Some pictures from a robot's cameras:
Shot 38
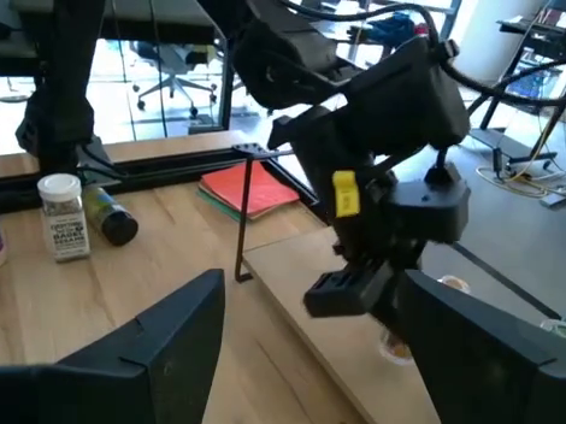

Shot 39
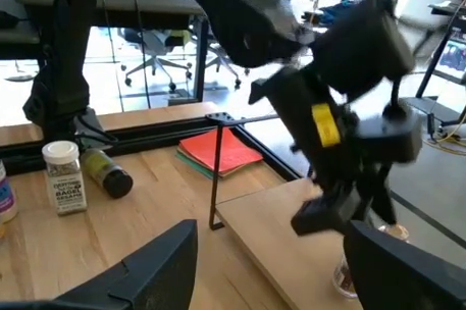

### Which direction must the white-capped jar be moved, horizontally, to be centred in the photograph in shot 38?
right

